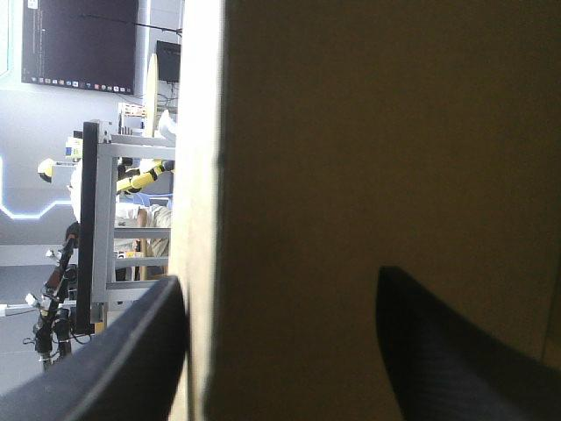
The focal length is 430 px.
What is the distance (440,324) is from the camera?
0.086 m

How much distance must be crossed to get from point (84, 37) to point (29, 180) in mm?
1662

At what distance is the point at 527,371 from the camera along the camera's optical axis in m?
0.069

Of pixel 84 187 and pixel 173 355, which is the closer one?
pixel 173 355

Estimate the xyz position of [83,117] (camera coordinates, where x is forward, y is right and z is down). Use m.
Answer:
(4.832, -2.138, -0.793)

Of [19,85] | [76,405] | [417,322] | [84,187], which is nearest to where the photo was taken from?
[76,405]

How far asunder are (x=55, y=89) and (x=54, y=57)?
1.118 ft

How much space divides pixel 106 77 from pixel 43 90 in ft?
2.155

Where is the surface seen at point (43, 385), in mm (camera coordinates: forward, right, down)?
(69, -37, 31)

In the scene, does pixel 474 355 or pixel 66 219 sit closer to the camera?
pixel 474 355

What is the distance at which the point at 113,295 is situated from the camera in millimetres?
1510

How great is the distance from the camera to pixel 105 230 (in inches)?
57.70

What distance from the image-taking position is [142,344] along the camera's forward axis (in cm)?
8.6

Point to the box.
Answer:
(351, 132)

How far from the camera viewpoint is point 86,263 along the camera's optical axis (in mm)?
1444

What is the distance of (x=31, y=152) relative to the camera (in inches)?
185.73

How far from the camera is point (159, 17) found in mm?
4926

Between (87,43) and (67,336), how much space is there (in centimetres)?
401.5
